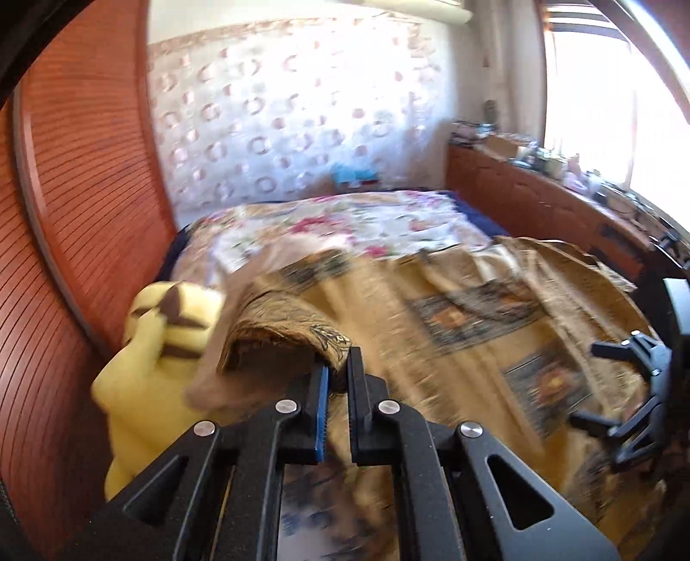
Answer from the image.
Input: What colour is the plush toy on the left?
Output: The plush toy is yellow with brown stripes.
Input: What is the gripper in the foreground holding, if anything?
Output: A brown patterned cloth.
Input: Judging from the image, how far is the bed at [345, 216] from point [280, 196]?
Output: About 94.1 centimeters.
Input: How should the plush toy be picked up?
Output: Grip its soft body gently.
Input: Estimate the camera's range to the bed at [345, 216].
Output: About 114.2 centimeters.
